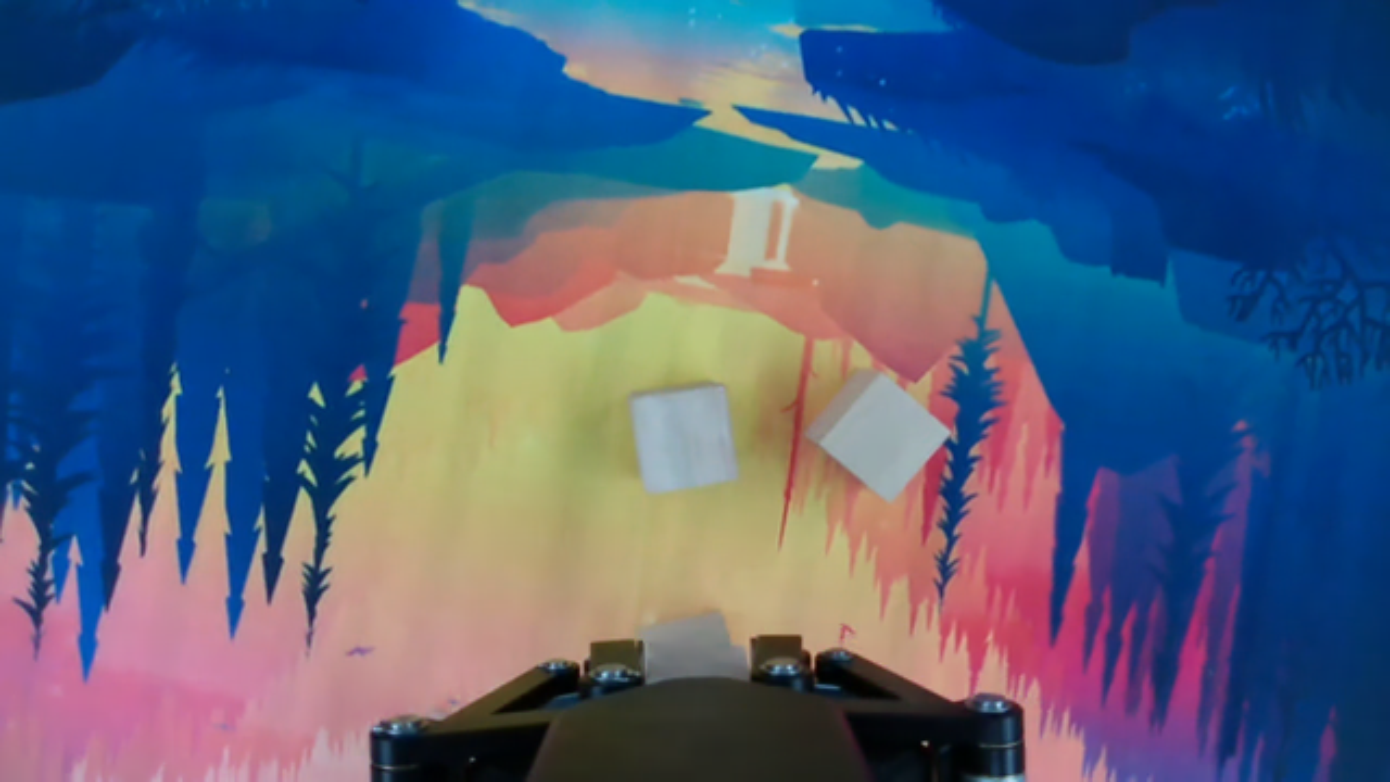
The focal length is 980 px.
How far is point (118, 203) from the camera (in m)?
0.308
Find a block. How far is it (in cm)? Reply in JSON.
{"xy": [876, 431], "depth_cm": 30.6}
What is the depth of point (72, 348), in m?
0.310
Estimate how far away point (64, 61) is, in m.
0.303
